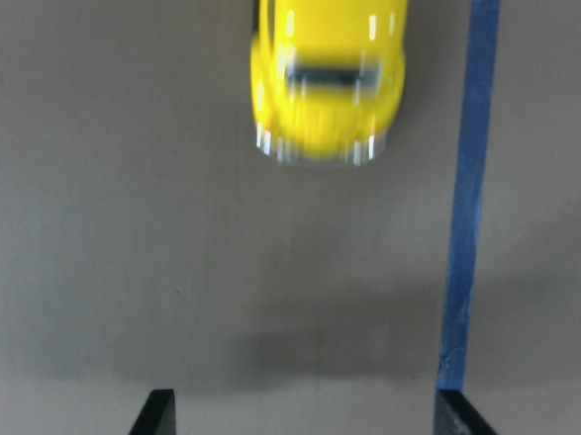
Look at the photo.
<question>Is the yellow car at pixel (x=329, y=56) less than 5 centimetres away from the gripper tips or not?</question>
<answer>No</answer>
